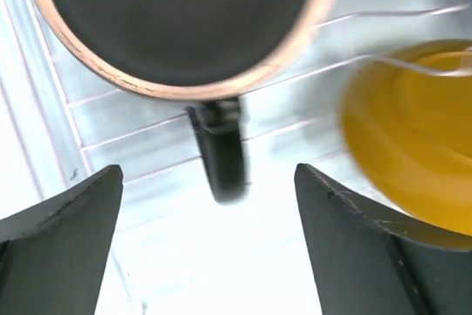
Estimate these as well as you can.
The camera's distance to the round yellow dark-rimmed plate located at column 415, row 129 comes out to 0.183 m.
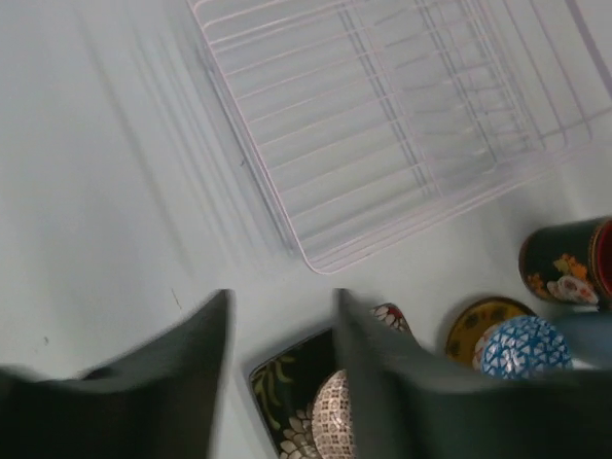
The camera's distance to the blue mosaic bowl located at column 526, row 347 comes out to 0.441 m.
